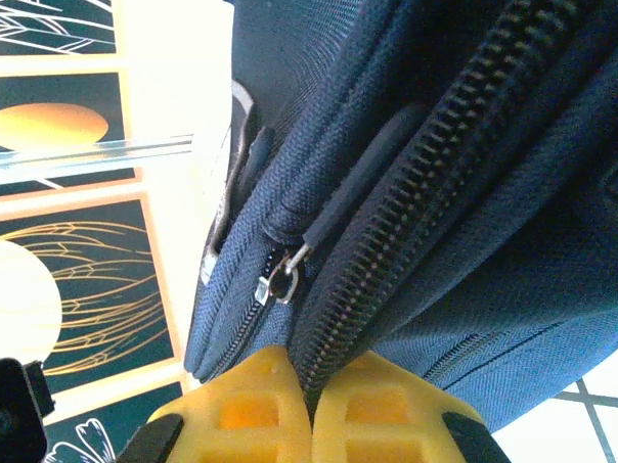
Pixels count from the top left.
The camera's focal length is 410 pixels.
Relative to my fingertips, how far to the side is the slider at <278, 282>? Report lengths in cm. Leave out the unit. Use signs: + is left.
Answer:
0.6
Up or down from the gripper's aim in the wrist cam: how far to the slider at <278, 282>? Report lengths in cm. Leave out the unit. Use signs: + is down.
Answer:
-2.7
